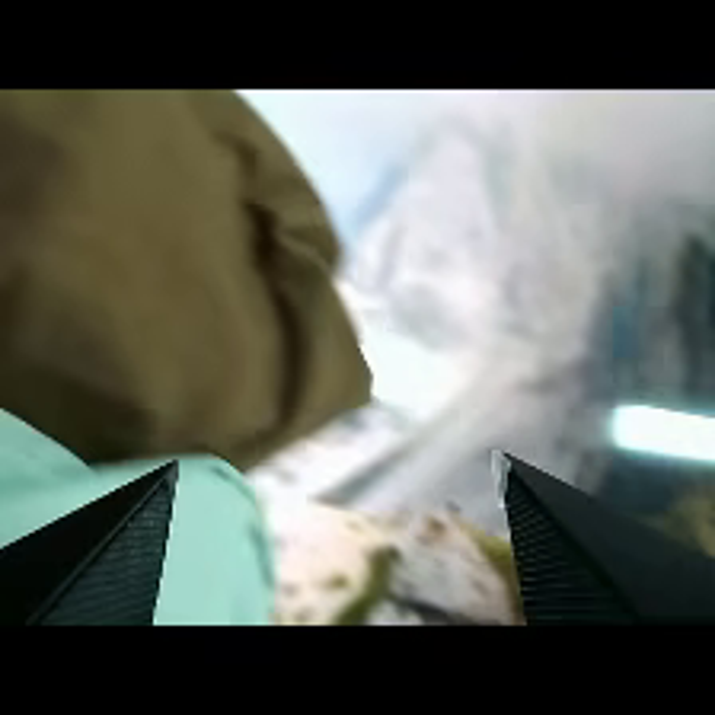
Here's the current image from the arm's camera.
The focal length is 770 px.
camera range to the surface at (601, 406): 55.3 cm
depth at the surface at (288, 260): 41.4 cm
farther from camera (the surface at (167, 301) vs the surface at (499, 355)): The surface at (499, 355)
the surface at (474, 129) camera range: 53.1 cm
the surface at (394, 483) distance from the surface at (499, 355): 11.9 cm
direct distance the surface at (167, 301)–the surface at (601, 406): 33.8 cm
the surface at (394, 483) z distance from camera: 47.0 cm
